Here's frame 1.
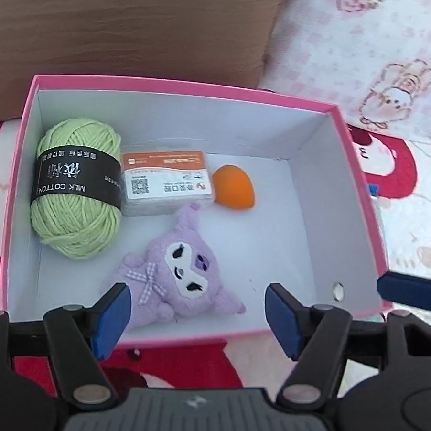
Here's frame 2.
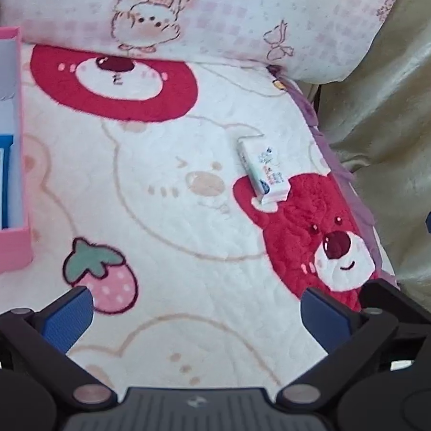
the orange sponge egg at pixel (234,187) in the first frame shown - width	0.041 meters.
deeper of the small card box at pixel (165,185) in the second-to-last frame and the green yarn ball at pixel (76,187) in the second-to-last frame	The small card box.
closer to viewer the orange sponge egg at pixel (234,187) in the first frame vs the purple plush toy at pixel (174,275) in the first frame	The purple plush toy.
